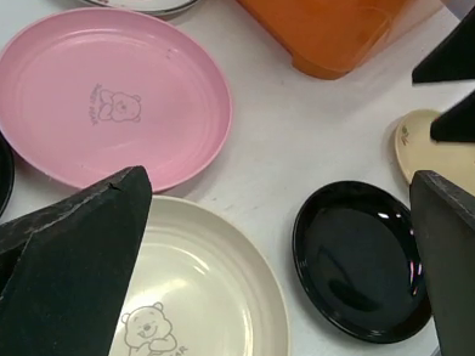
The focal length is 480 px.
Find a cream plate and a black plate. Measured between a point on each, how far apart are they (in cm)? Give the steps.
Cream plate: at (467, 164), depth ~ 57.7 cm
Black plate: at (356, 258), depth ~ 43.4 cm
Difference in the image plane ~ 17.0 cm
Depth difference = 57.7 - 43.4 = 14.3 cm
Total distance = sqrt(difference in the image plane**2 + depth difference**2) = sqrt(17.0**2 + 14.3**2) = 22.2 cm
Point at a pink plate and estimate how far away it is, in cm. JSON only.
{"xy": [102, 90], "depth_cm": 43.2}
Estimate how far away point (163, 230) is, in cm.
38.4
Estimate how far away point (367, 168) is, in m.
0.510
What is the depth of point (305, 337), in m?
0.381
